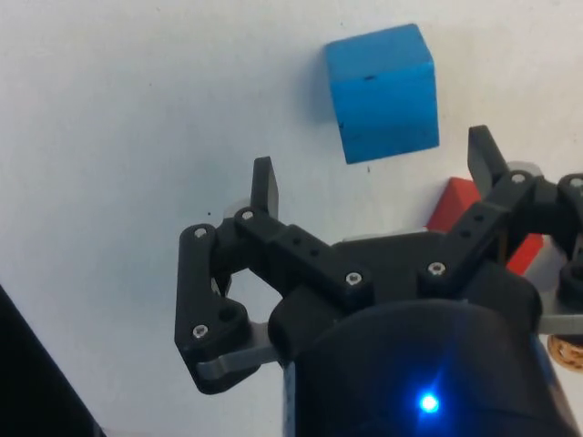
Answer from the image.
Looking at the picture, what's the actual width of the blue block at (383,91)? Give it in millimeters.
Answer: 50 millimetres.
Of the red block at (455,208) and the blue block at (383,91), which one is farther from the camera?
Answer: The red block.
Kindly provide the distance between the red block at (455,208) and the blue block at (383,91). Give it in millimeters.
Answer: 110 millimetres.
